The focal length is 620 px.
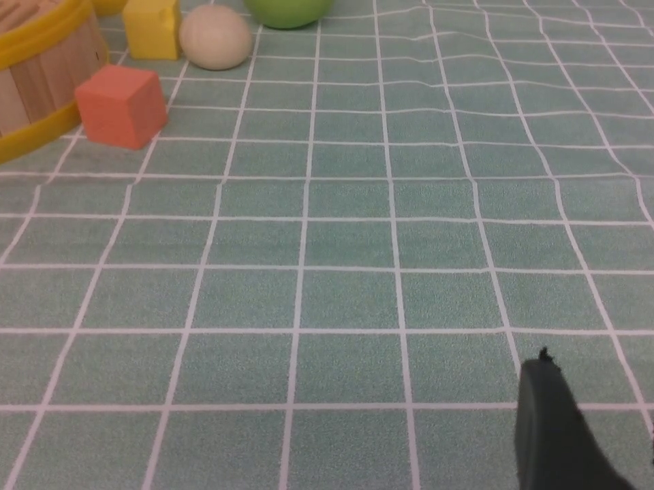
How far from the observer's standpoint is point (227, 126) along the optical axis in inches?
15.88

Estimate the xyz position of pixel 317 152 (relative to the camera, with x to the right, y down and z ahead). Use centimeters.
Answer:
(-0.5, -5.6, 37.1)

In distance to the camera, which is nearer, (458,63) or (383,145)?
(383,145)

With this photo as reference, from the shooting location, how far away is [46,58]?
377 millimetres

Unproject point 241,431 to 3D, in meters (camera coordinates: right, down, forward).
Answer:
(-0.032, 0.070, 0.234)

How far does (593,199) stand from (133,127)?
0.875 ft

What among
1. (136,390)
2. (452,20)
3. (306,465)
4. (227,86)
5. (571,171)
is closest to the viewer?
(306,465)

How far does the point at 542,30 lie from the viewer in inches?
19.57

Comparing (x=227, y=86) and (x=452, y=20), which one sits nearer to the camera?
(x=227, y=86)

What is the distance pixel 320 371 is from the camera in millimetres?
251

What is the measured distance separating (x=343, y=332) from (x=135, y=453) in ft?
0.305

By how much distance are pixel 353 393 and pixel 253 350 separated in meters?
0.048

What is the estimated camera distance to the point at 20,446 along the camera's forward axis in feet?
0.779

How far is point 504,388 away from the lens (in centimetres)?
24.1

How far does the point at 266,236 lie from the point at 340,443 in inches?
4.88

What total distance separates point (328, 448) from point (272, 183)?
16.9 cm

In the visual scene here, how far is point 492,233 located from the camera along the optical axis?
1.013ft

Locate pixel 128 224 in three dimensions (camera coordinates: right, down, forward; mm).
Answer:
(-103, -11, 332)

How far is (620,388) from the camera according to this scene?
23.8cm

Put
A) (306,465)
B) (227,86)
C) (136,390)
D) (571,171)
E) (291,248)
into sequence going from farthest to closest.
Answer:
(227,86)
(571,171)
(291,248)
(136,390)
(306,465)

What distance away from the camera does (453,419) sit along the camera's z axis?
0.758 feet

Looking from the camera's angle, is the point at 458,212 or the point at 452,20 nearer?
the point at 458,212

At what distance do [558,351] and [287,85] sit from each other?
272mm
